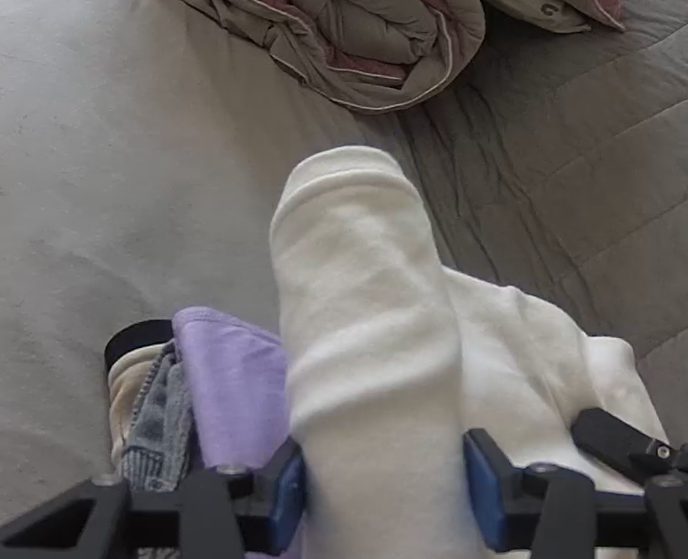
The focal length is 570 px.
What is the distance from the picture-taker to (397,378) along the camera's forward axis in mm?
131

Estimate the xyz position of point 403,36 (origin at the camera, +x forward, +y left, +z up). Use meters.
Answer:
(0.715, -0.075, 0.326)

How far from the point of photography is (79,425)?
0.238m

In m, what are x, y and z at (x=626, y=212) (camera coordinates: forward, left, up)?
(0.595, -0.321, 0.080)

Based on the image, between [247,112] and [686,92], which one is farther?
[686,92]

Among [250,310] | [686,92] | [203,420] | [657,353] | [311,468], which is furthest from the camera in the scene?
[686,92]

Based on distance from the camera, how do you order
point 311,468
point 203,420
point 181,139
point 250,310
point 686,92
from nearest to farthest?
point 311,468 → point 203,420 → point 250,310 → point 181,139 → point 686,92

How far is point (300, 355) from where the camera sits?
0.145 m

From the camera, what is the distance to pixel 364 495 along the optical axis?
12.2 centimetres

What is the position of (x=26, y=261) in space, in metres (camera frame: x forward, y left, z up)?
(0.270, 0.169, 0.011)

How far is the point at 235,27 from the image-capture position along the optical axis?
2.157 ft

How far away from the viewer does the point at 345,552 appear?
0.390 feet

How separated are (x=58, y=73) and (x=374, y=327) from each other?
375 mm

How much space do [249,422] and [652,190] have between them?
584 mm

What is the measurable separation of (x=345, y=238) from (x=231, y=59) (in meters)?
0.534

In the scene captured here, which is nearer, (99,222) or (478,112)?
(99,222)

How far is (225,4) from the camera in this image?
0.645 metres

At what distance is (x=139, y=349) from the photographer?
258 millimetres

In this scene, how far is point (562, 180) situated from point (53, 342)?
0.604 metres

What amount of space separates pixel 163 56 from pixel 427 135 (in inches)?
16.62

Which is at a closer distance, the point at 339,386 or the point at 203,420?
the point at 339,386

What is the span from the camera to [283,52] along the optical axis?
2.275ft
